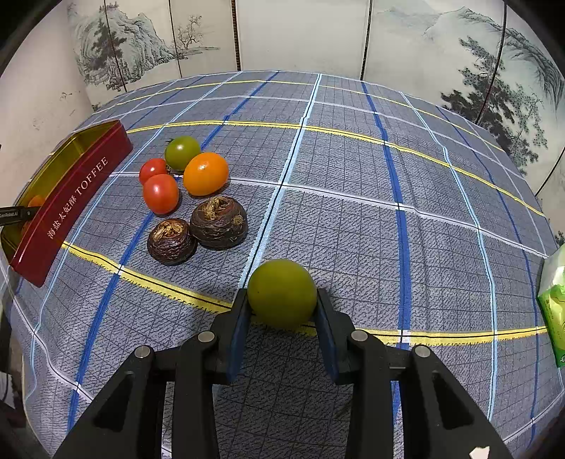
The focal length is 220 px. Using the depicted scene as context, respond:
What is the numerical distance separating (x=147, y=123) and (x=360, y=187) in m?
0.355

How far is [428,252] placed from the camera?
143 millimetres

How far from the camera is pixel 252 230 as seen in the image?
156mm

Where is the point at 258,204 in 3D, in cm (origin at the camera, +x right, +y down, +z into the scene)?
(-1.7, -2.8, 16.8)

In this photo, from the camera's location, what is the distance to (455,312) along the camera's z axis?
0.114m

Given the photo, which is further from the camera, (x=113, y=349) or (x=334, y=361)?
(x=113, y=349)

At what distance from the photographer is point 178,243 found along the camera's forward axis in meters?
0.129

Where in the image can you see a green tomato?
[182, 151]

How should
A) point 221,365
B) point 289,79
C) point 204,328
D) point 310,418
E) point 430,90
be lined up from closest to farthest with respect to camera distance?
1. point 221,365
2. point 310,418
3. point 204,328
4. point 289,79
5. point 430,90

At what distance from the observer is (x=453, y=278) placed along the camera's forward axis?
129mm

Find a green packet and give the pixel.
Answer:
(552,308)

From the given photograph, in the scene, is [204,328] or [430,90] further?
[430,90]

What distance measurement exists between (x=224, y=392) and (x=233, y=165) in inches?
7.42

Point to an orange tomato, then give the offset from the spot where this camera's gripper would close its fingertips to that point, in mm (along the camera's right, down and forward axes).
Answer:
(206, 173), offset (-59, -88, 27)

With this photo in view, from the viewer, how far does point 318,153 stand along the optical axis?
208 millimetres

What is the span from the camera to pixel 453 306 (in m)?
0.117

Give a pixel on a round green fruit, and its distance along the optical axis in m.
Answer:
[282, 291], 0.098 m

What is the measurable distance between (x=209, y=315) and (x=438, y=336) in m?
0.151

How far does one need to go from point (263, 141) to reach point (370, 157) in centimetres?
11.8

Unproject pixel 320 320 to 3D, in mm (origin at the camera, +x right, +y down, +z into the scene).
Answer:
(19, 37, 95)

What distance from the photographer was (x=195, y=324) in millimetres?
118
